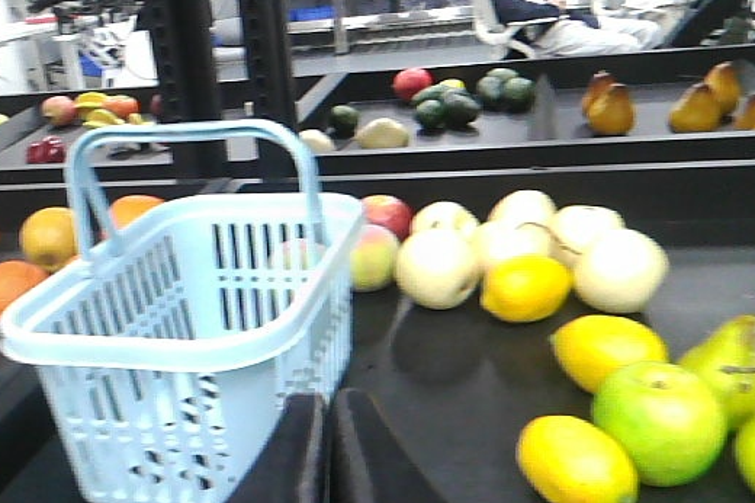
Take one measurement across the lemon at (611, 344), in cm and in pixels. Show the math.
Physical size ~ 7.3 cm
Opposite edges: (561, 366), (649, 328)
Size in pixels = sqrt((649 - 561)**2 + (366 - 328)**2) = 96 px
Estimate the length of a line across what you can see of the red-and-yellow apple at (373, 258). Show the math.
Physical size ~ 7.5 cm
Opposite edges: (367, 292), (379, 226)
Size in pixels = sqrt((379 - 367)**2 + (292 - 226)**2) = 67 px
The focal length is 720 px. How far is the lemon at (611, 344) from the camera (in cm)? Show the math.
Distance from the camera = focal length * physical size / size in pixels = 720 * 7.3 / 96 = 54.8 cm
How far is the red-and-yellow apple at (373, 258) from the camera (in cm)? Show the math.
Distance from the camera = focal length * physical size / size in pixels = 720 * 7.5 / 67 = 80.6 cm
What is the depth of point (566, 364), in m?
0.58
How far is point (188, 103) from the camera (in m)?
1.01
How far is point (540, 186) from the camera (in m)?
0.91
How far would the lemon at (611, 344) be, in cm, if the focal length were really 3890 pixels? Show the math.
Distance from the camera = focal length * physical size / size in pixels = 3890 * 7.3 / 96 = 295.8 cm
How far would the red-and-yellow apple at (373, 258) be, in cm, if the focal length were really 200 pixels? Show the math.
Distance from the camera = focal length * physical size / size in pixels = 200 * 7.5 / 67 = 22.4 cm
